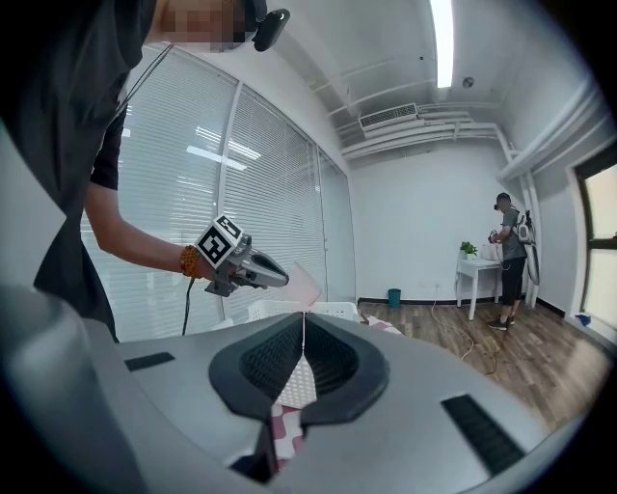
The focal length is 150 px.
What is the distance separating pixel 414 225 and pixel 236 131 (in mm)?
2573

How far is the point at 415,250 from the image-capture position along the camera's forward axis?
205.4 cm

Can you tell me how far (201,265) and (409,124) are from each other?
277.6 centimetres

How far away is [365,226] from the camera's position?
2.474 m

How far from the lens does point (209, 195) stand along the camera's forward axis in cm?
62.0

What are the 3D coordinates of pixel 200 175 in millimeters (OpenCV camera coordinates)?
(-522, -332, 573)

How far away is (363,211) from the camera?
8.152ft

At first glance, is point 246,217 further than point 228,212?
Yes

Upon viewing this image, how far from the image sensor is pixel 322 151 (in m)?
1.691

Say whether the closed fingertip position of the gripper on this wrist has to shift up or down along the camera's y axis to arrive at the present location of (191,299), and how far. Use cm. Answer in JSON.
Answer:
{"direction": "down", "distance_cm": 19.4}

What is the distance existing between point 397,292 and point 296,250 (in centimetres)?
201.1

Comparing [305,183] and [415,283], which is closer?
[305,183]

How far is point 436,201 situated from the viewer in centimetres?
182.0

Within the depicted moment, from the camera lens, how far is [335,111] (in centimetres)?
163.6

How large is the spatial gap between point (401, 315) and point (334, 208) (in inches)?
73.62

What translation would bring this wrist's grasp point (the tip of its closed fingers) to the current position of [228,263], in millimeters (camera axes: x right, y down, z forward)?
(-141, -14, 147)

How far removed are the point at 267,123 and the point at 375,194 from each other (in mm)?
2082

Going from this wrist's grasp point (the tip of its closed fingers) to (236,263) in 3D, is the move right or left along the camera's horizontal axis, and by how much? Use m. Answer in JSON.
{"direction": "left", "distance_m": 0.126}

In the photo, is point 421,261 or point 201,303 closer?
point 201,303

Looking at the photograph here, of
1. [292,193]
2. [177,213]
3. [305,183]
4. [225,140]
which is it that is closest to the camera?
[177,213]

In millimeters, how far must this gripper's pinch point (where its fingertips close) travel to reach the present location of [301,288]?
219

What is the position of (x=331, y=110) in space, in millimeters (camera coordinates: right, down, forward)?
(410, -2318, 1995)

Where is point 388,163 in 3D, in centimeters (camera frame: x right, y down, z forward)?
(145.4, -142.9, 221.1)

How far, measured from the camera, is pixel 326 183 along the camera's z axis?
1696 mm

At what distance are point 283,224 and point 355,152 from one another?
80.87 inches

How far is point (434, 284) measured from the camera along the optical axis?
187.8 centimetres

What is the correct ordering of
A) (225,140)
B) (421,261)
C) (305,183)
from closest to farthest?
(225,140)
(305,183)
(421,261)
